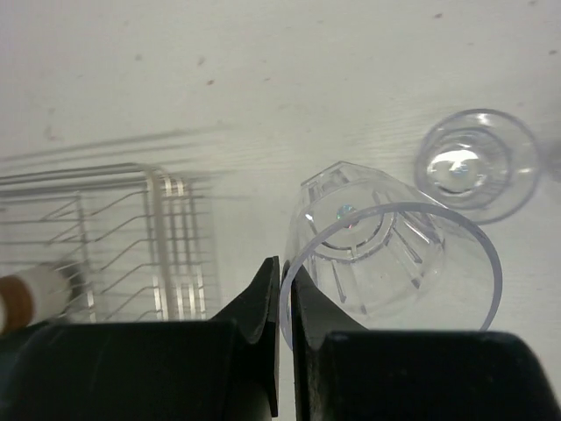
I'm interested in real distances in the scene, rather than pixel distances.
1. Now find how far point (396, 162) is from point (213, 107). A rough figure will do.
Roughly 8 in
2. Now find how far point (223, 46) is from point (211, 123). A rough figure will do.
Roughly 3 in
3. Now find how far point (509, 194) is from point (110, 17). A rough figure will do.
Roughly 20 in
